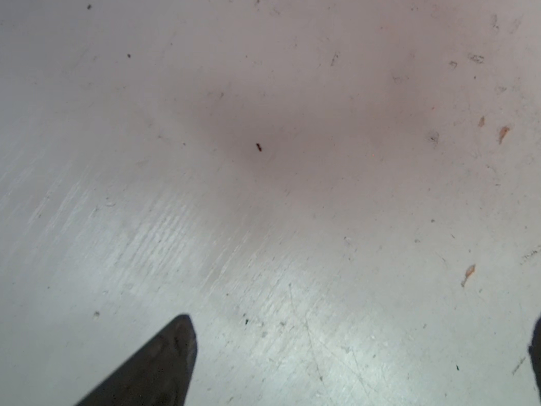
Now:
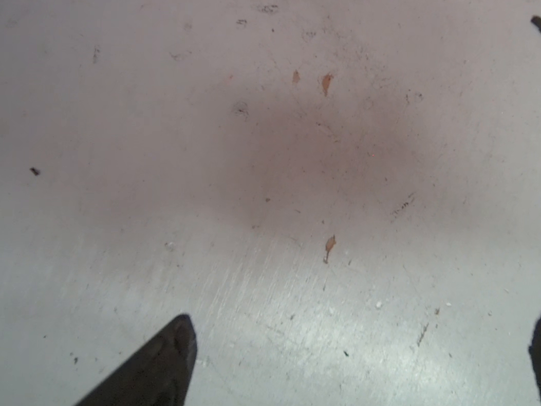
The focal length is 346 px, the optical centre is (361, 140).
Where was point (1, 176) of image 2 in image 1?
[231, 143]
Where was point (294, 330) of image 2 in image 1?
[423, 337]
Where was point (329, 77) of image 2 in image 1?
[506, 129]
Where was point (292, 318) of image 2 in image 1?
[424, 327]
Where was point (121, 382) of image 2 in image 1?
on the gripper
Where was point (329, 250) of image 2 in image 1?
[467, 276]
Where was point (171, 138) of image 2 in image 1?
[373, 147]
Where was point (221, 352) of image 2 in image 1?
[362, 343]
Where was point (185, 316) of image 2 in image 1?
on the gripper
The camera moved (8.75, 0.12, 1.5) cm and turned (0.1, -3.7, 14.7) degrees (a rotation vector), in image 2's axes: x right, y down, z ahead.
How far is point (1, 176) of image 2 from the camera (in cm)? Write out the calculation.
In image 1: (231, 143)
Lens distortion: small
With the camera's turn undone = (231, 143) rotated by (-0.1, 3.7, -14.7) degrees = (261, 173)
Shift in x = 261 - 1 = 260 px
Pixels from centre = 261 - 361 = -100 px
Depth = (focal length · move right - pixels from centre · move ahead) / shift = (346 · 8.75 - (-100) · 1.5) / 260 = (3027.5 - (-150)) / 260 = 3177.5 / 260 = 12.2 cm
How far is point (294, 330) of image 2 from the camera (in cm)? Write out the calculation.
In image 1: (423, 337)
Lens distortion: small, but non-square pixels can throw off triangulation
Estimated depth ≈ 14.2 cm
